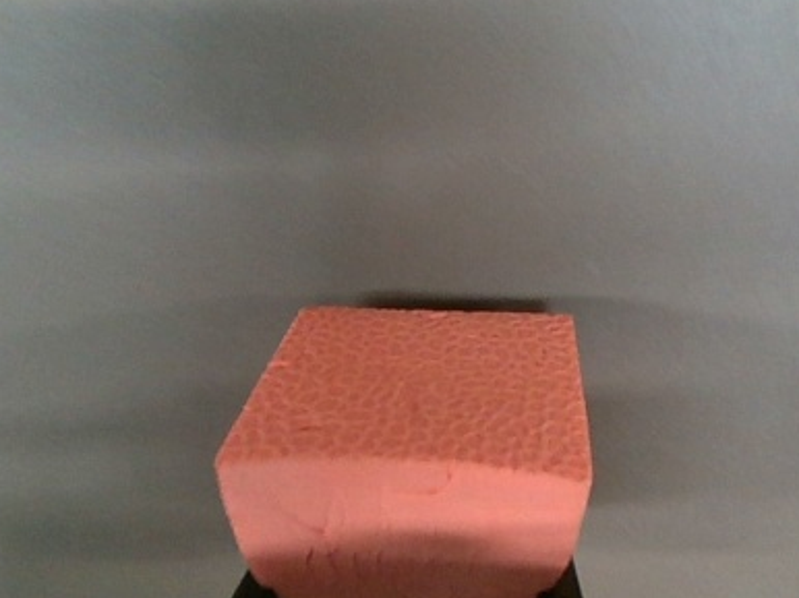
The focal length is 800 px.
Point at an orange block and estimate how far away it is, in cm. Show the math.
Pixel: (406, 462)
Opposite edges: (232, 523), (576, 534)
Size in pixels = sqrt((576 - 232)^2 + (534 - 523)^2) = 344 px
Real size: about 5.4 cm
Distance from the camera = focal length * real size / size in pixels = 800 * 5.4 / 344 = 12.6 cm
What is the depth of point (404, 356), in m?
0.145
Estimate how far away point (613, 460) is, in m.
0.188
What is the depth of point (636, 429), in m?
0.185
